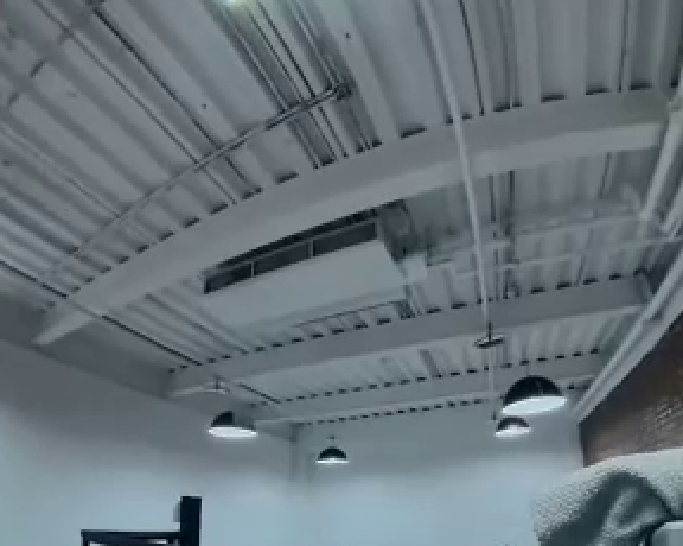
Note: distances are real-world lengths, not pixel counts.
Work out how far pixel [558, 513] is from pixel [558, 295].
347.3 centimetres

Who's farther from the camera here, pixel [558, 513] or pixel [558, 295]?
That's pixel [558, 295].

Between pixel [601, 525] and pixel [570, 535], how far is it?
Roughly 1.8 centimetres.

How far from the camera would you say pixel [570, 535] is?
I'd say 13.1 centimetres.

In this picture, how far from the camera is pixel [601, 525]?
The depth is 12.3 centimetres.

